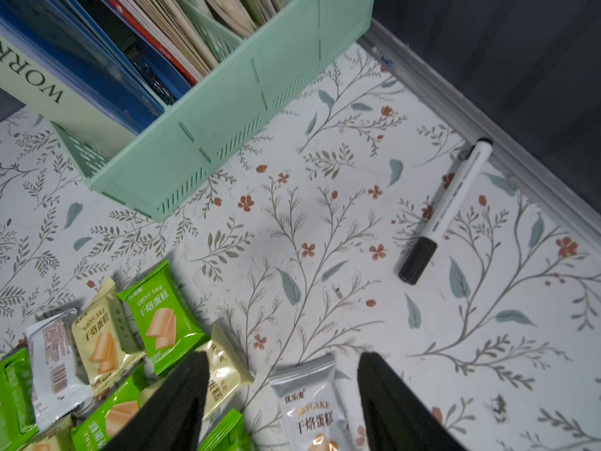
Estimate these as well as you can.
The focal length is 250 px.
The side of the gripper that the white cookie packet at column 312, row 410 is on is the right.
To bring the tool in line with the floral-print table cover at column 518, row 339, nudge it right.
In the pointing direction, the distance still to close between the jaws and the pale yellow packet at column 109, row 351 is ninety-two millimetres.
